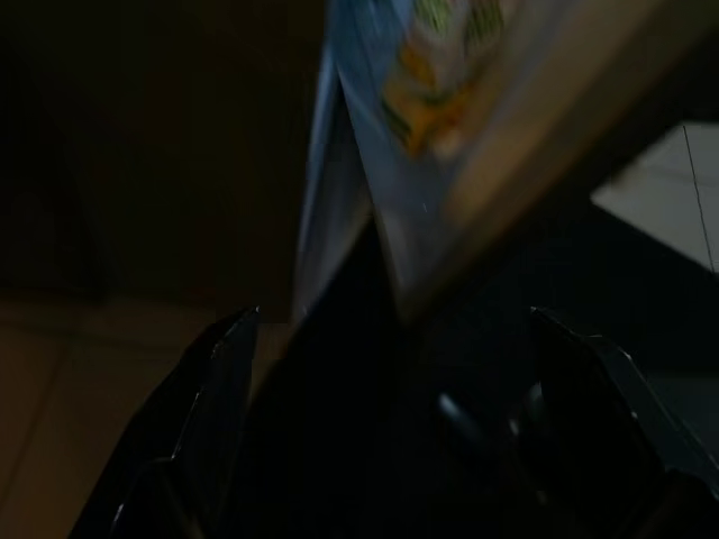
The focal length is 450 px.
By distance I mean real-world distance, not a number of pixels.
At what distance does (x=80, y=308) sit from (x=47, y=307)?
5.4 centimetres

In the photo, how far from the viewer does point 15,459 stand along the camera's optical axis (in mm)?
613

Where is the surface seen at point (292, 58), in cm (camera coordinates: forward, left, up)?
(25.8, 4.2, 12.3)

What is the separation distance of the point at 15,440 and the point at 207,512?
752mm

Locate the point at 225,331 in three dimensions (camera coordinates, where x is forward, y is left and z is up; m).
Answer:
(0.092, 0.029, -0.012)

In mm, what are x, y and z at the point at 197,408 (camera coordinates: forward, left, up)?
(73, 27, -22)

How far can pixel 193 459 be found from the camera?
0.069 meters

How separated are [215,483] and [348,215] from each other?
77.9 cm

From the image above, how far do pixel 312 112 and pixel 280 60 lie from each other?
0.047 m

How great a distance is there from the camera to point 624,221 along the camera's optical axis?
0.965m

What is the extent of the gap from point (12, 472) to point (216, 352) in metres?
0.735

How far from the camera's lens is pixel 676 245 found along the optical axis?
980 millimetres

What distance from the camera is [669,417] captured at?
0.070 meters

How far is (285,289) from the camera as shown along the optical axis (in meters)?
0.611

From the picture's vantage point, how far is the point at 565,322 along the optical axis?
96 millimetres

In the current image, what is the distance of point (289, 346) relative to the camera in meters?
0.726

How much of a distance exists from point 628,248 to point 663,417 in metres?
0.998

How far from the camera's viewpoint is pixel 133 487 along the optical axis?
0.061m
